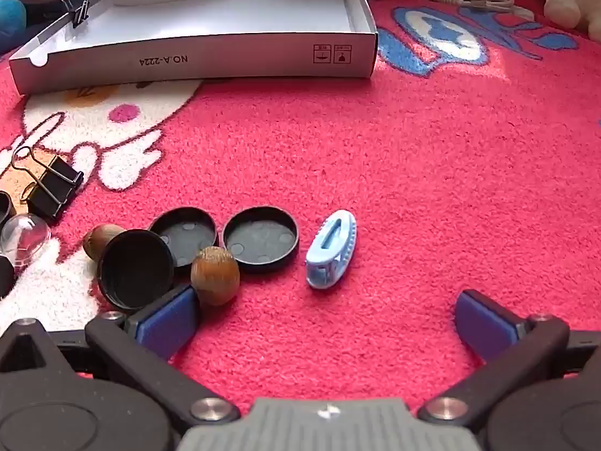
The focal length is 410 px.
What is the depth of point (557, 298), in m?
0.151
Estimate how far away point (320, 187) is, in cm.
20.2
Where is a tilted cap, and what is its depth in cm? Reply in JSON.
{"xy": [135, 268], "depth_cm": 14.8}
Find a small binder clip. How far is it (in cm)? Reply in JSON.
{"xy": [79, 12], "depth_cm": 33.9}
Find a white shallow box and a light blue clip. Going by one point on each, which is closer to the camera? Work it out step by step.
White shallow box: at (195, 60), depth ≈ 26.3 cm
Light blue clip: at (333, 249), depth ≈ 15.8 cm
Compare the depths: 15.8 < 26.3
Answer: light blue clip
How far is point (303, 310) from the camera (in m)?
0.151
